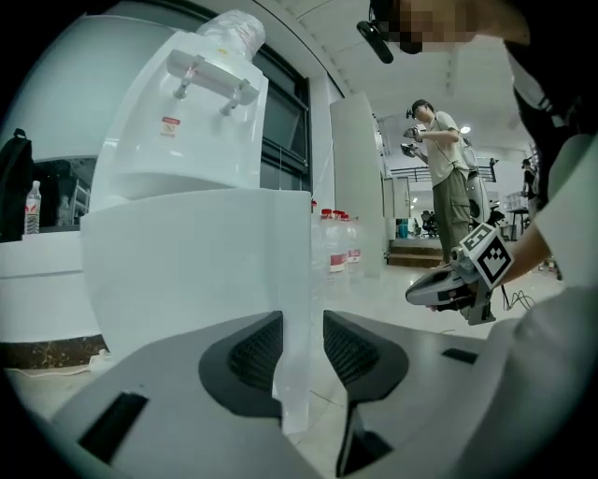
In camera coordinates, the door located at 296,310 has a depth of 107 mm.
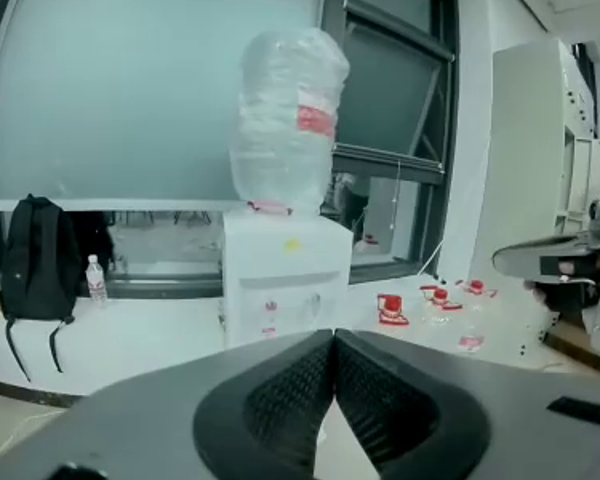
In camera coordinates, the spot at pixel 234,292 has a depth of 522 mm.
